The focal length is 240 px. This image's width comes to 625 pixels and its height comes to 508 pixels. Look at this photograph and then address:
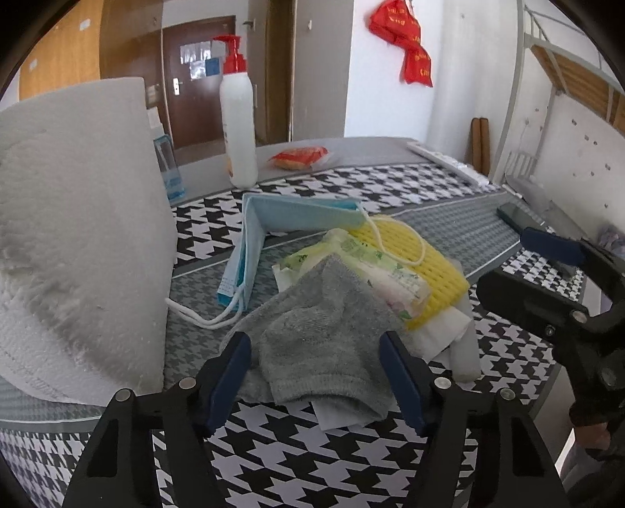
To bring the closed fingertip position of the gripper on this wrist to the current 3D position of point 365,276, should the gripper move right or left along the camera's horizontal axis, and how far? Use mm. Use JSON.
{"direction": "right", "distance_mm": 29}

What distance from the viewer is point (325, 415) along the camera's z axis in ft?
0.365

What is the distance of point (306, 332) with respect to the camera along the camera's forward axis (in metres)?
0.115

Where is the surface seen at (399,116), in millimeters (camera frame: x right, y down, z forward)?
(550, -1003, 1249)

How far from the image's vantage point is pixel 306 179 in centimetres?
30.3

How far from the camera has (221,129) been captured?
9.750 ft

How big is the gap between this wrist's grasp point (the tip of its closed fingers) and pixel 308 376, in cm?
3.0

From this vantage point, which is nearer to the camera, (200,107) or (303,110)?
(303,110)

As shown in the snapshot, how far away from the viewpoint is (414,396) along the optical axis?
2.74 inches

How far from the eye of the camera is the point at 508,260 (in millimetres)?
210

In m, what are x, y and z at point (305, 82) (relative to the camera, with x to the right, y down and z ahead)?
(-0.064, -1.385, 1.356)

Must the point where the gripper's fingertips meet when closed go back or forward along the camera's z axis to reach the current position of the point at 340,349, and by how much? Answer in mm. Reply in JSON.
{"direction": "back", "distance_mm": 19}

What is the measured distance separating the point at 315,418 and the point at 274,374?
0.037 metres

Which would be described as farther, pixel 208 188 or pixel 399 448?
pixel 208 188

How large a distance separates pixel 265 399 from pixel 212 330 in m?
0.066

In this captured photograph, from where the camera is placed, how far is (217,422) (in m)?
0.063

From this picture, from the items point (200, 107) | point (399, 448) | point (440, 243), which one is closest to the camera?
point (399, 448)

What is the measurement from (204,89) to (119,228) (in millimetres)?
3731

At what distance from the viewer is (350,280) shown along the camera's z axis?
0.422 ft

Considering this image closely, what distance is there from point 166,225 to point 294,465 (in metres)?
0.200

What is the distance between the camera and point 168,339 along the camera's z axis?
0.139 m

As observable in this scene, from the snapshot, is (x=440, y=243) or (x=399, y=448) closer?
(x=399, y=448)

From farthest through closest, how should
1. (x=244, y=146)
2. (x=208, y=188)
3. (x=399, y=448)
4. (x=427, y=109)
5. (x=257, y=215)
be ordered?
(x=427, y=109) > (x=208, y=188) > (x=244, y=146) > (x=257, y=215) > (x=399, y=448)

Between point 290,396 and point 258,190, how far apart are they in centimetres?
24.8

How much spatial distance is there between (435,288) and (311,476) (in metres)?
0.139

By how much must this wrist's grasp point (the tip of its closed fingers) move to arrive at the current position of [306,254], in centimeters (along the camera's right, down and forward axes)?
(-0.5, -4.6, 2.3)

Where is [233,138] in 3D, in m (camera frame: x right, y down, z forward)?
(-0.093, -0.153, 0.233)
